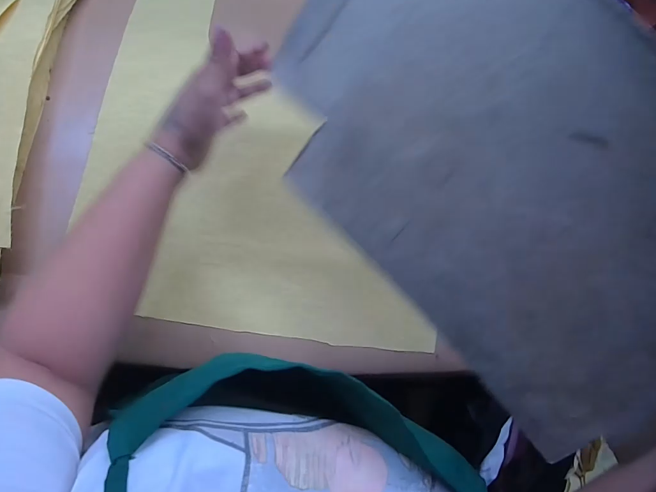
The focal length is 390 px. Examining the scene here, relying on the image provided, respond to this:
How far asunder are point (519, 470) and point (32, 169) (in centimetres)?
80.1

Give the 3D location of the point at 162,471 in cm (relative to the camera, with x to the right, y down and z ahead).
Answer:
(-6.6, 10.0, 14.0)

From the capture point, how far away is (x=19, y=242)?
1.014ft

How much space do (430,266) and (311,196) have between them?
4.12 inches

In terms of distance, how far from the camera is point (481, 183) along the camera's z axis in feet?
0.790

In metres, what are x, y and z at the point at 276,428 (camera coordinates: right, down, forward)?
(-0.022, 0.094, 0.188)

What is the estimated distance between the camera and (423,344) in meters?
0.414

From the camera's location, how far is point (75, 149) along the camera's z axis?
34.5 centimetres

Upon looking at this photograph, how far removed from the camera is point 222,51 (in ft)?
0.803

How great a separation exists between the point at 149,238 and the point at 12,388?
142mm

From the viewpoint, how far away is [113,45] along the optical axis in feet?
1.232

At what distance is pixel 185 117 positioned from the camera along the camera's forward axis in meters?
0.249

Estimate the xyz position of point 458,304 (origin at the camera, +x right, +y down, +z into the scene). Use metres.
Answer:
(0.098, 0.041, 0.277)

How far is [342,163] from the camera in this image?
284 mm

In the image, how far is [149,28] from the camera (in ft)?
1.286
